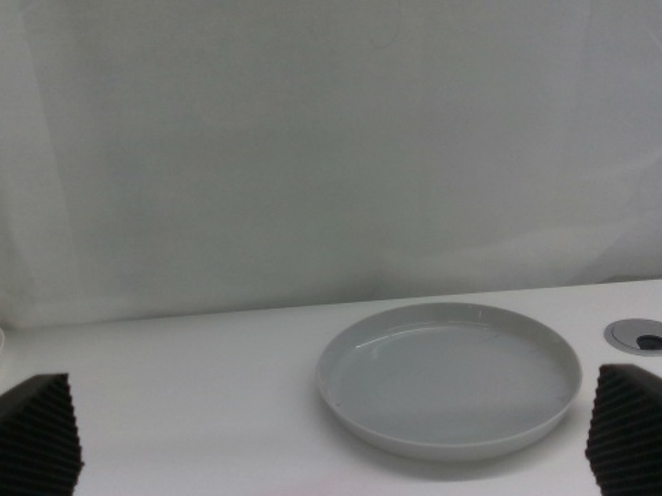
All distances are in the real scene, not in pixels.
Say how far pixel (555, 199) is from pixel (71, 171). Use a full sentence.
Going straight from pixel (555, 199) to pixel (71, 171) covers 455 millimetres.

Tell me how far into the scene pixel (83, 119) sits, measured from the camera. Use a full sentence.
From the viewpoint of this photo, pixel (83, 119) is 552 millimetres away.

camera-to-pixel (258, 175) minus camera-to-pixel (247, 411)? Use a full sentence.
Behind pixel (247, 411), at a greater camera distance, sits pixel (258, 175), by 114 millimetres.

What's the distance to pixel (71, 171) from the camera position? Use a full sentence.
The image puts pixel (71, 171) at a depth of 571 millimetres.

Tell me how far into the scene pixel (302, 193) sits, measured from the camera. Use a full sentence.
The distance between the lens and pixel (302, 193) is 585 millimetres.

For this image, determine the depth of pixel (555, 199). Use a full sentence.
The distance from the camera to pixel (555, 199) is 603 millimetres.

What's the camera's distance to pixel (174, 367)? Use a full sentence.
From the viewpoint of this photo, pixel (174, 367) is 533 millimetres away.

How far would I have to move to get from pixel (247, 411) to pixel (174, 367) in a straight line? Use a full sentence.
The 3D distance between pixel (247, 411) and pixel (174, 367) comes to 103 millimetres.

